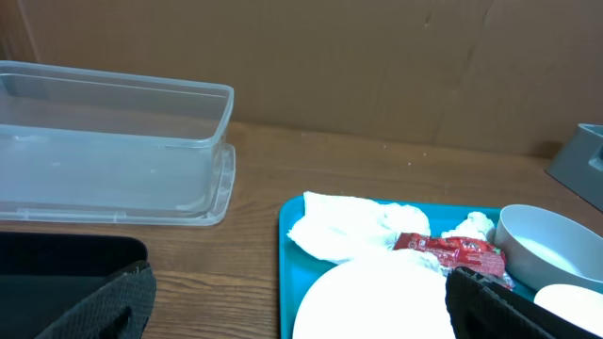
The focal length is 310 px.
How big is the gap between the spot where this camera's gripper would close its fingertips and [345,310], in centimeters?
19.2

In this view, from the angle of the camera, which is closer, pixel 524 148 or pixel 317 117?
pixel 317 117

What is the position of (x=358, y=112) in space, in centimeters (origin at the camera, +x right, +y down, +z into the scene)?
(11.1, -11.5, 60.7)

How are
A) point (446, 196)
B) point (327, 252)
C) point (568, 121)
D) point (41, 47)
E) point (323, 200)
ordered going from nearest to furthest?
point (327, 252)
point (323, 200)
point (446, 196)
point (41, 47)
point (568, 121)

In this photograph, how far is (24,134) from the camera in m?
0.280

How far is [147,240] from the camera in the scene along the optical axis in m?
0.313

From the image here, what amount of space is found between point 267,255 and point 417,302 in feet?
0.501

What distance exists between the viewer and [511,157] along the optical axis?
64.7cm

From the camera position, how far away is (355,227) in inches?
14.05

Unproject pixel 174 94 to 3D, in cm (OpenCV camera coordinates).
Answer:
(-17.9, -10.6, 42.8)

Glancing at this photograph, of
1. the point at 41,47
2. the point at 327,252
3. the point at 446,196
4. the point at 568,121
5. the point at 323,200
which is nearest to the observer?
the point at 327,252

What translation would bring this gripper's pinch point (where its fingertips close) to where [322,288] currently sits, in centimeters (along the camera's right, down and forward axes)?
(1.8, 6.8, 16.7)

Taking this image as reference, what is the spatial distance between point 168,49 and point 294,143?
0.279 meters

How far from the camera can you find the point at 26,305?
23.5 cm

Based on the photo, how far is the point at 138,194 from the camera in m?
0.335

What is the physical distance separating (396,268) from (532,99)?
0.535 m

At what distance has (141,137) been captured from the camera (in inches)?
11.44

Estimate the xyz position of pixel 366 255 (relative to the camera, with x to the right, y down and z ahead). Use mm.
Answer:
(63, 84, 301)

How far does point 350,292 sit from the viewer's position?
0.898 ft

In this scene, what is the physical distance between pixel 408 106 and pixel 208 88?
1.260 ft

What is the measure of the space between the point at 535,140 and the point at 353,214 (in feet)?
1.733

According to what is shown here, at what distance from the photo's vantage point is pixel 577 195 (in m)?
0.541

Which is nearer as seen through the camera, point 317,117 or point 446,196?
point 446,196

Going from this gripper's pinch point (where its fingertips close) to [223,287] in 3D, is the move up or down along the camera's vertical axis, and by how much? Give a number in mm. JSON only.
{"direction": "down", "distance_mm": 73}

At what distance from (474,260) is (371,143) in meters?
0.332

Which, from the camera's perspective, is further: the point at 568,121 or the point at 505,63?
the point at 568,121

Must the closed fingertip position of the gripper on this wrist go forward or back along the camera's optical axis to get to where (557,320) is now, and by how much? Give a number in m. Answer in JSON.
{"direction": "back", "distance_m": 0.033}
